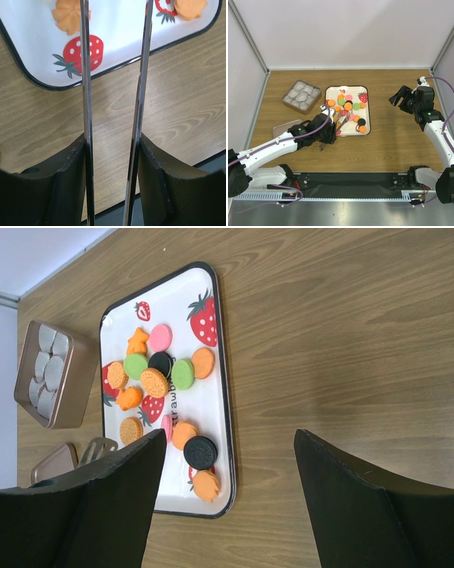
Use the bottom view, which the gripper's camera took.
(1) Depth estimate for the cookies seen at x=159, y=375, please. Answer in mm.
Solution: 403 millimeters.
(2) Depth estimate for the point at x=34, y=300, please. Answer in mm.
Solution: 706 millimeters.
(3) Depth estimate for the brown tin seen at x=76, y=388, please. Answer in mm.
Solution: 518 millimeters.
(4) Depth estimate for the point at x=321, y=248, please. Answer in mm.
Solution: 313 millimeters.
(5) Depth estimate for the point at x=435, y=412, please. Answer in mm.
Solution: 250 millimeters.
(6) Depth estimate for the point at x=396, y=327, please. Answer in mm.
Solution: 269 millimeters.
